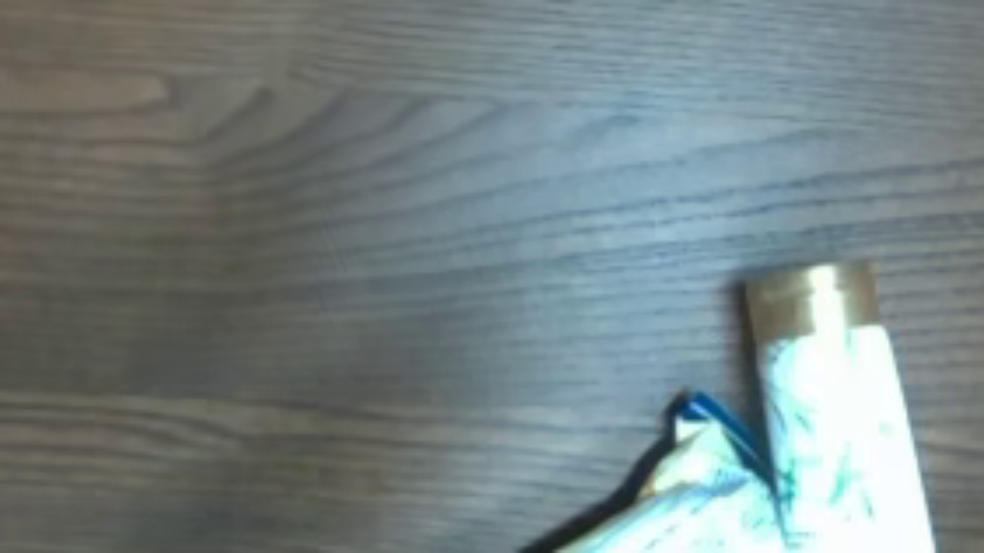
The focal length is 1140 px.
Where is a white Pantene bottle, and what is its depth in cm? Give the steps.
Location: (842, 446)
Opposite edges: (787, 525), (921, 500)
Size in pixels = sqrt((921 - 787)^2 + (525 - 500)^2) = 136 px
True size: about 4.9 cm
Distance = focal length * true size / size in pixels = 1140 * 4.9 / 136 = 41.1 cm
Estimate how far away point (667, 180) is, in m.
0.461
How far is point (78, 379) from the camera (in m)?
0.429
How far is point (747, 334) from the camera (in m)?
0.457
